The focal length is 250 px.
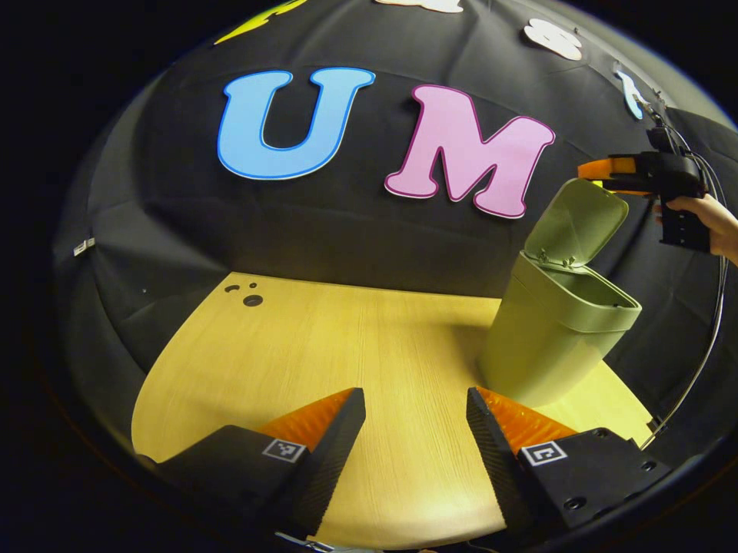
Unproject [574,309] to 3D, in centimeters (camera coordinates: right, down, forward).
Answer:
(23.6, 4.5, 21.1)

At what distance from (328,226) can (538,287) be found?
42.4 centimetres

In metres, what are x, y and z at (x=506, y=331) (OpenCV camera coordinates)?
(0.229, 0.107, 0.361)

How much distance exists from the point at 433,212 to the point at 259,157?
0.387m

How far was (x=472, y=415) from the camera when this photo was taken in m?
0.116

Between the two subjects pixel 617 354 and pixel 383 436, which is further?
pixel 617 354

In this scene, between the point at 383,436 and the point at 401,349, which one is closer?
the point at 383,436

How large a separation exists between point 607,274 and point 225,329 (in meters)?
1.225

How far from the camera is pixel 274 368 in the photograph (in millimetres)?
397

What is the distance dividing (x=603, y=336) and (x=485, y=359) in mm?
247

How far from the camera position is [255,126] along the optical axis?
0.358 meters

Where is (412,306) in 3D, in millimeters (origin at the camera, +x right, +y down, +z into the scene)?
(111, 87, 623)

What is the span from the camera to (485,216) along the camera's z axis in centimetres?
49.3

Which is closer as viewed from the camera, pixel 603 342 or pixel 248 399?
pixel 603 342

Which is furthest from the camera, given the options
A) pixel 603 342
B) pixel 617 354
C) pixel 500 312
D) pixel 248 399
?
pixel 617 354

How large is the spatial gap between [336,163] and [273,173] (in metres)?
0.126

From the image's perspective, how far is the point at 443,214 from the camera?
49.6 cm

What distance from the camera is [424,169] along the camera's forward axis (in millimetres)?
433

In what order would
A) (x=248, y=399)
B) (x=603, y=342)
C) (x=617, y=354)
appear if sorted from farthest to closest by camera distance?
(x=617, y=354), (x=248, y=399), (x=603, y=342)

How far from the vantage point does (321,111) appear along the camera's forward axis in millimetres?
354

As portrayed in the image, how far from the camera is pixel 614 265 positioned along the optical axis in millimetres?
578

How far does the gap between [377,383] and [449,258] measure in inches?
14.39

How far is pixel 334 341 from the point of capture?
484 millimetres
